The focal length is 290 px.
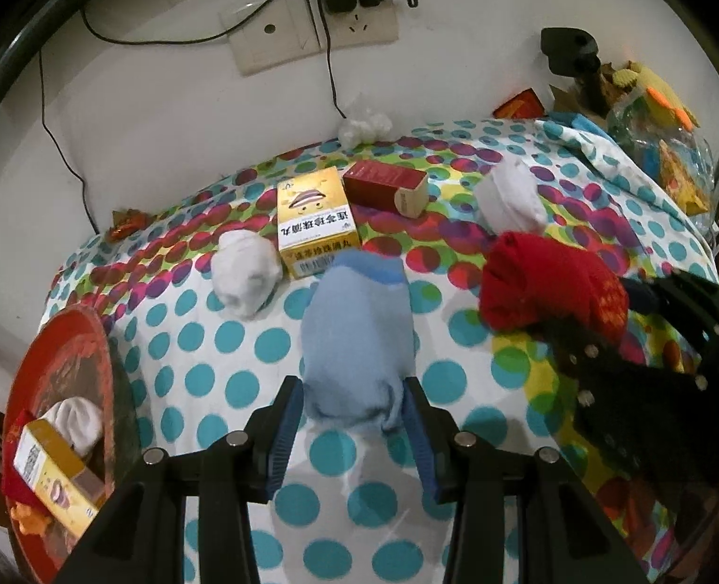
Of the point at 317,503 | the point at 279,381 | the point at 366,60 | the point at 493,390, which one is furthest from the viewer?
the point at 366,60

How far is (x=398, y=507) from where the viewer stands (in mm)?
109

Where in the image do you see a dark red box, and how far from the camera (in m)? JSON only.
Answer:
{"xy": [386, 188], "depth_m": 0.203}

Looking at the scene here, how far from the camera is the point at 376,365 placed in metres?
0.113

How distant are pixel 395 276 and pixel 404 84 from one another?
0.853 feet

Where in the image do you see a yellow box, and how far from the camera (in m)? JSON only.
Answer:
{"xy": [315, 221], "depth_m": 0.185}

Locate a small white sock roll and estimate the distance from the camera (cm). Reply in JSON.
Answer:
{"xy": [247, 273], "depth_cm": 16.6}

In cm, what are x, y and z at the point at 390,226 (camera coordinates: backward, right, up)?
(-21.4, 2.4, 4.9)

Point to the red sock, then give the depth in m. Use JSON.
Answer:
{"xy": [544, 287], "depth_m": 0.118}

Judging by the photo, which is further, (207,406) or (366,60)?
(366,60)

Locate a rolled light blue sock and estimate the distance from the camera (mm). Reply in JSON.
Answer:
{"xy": [355, 329], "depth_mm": 124}

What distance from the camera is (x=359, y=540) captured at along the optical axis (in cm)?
10.1

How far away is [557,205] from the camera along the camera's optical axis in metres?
0.205

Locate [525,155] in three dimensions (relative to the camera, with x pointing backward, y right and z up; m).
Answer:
(-0.255, 0.183, 0.153)

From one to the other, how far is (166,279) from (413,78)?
1.121ft

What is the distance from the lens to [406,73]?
0.260 metres

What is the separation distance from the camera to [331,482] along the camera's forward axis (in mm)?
121

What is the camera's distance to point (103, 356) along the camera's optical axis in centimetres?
13.9

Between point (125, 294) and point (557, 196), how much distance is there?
434 mm

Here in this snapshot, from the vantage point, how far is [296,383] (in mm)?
108

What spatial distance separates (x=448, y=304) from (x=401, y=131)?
0.229m

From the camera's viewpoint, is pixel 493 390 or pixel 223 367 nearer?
pixel 493 390

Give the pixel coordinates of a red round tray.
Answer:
(96, 358)
